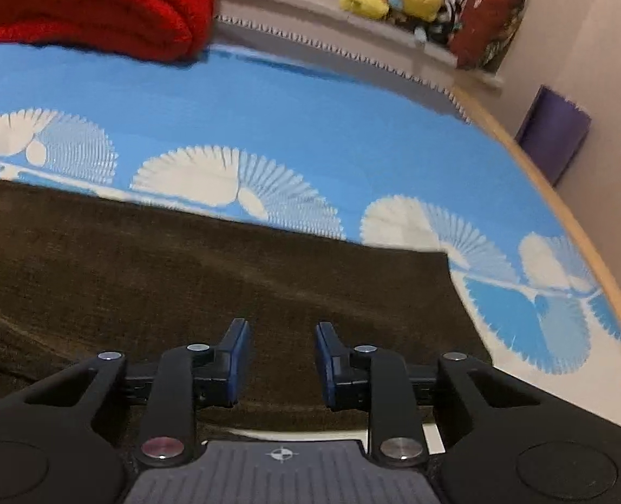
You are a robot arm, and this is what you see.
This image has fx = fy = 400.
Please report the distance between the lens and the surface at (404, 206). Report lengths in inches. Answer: around 24.0 inches
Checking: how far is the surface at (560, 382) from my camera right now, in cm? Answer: around 42.4 centimeters
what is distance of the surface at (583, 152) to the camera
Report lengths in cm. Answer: around 105.6 centimeters
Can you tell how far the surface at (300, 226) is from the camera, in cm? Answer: around 49.4 centimeters
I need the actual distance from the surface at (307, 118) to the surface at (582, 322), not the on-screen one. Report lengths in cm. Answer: around 60.2 centimeters
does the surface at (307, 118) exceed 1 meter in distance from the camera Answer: no
